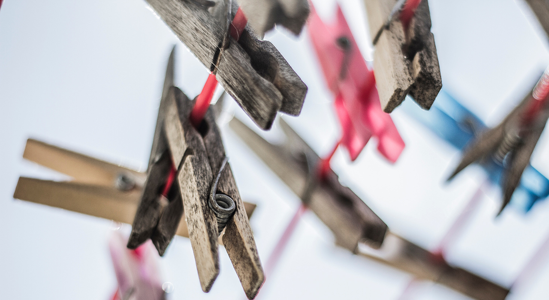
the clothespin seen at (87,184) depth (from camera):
17.0 centimeters
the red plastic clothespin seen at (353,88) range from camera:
19.9 centimeters
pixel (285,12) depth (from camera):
11.7 centimeters
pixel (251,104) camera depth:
11.8 centimeters
